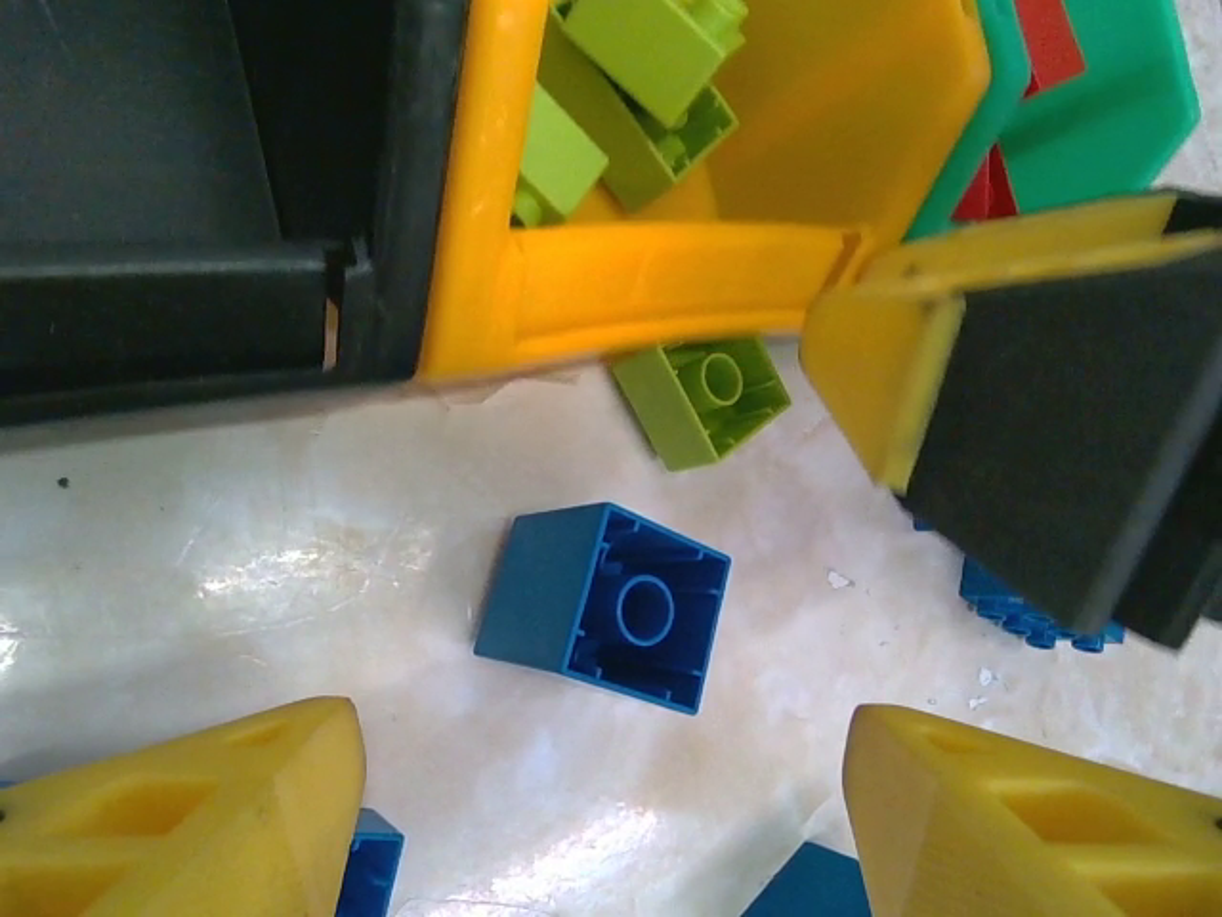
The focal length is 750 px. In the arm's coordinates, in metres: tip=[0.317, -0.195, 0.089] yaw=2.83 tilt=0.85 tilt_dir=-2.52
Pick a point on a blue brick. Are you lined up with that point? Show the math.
Blue brick: at (375, 851)
Going straight down, the gripper lands at: (400, 689)
Gap right in the image ≈ -0.010 m
Gap up in the image ≈ -0.024 m
Image right, in the arm's axes = (cos(yaw), sin(yaw)) = (cos(2.83), sin(2.83)) = (-0.952, 0.307)
Image up, in the arm's axes = (-sin(yaw), cos(yaw)) = (-0.307, -0.952)
Move = gap right × image right + gap up × image up = -0.010 × (-0.952, 0.307) + (-0.024) × (-0.307, -0.952) = (0.017, 0.020) m
Target = tip + move = (0.317, -0.195) + (0.017, 0.020) = (0.334, -0.175) m
Length of the move = √(0.017² + 0.020²) = 0.026 m
Lined up (within 0.02 m)? 0.026 ≥ 0.02, so no
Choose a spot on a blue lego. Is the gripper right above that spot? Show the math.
Blue lego: at (604, 600)
Going straight down, the gripper lands at: (400, 689)
Gap right in the image ≈ 0.028 m
Gap up in the image ≈ 0.018 m
Image right, in the arm's axes = (cos(yaw), sin(yaw)) = (cos(2.83), sin(2.83)) = (-0.952, 0.307)
Image up, in the arm's axes = (-sin(yaw), cos(yaw)) = (-0.307, -0.952)
Move = gap right × image right + gap up × image up = 0.028 × (-0.952, 0.307) + 0.018 × (-0.307, -0.952) = (-0.032, -0.009) m
Target = tip + move = (0.317, -0.195) + (-0.032, -0.009) = (0.285, -0.204) m
Length of the move = √((-0.032)² + (-0.009)²) = 0.033 m
Lined up (within 0.02 m)? 0.033 ≥ 0.02, so no
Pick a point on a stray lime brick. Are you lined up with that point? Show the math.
Stray lime brick: at (701, 400)
Going straight down, the gripper lands at: (400, 689)
Gap right in the image ≈ 0.063 m
Gap up in the image ≈ 0.068 m
Image right, in the arm's axes = (cos(yaw), sin(yaw)) = (cos(2.83), sin(2.83)) = (-0.952, 0.307)
Image up, in the arm's axes = (-sin(yaw), cos(yaw)) = (-0.307, -0.952)
Move = gap right × image right + gap up × image up = 0.063 × (-0.952, 0.307) + 0.068 × (-0.307, -0.952) = (-0.081, -0.045) m
Target = tip + move = (0.317, -0.195) + (-0.081, -0.045) = (0.236, -0.240) m
Length of the move = √((-0.081)² + (-0.045)²) = 0.093 m
Lined up (within 0.02 m)? 0.093 ≥ 0.02, so no
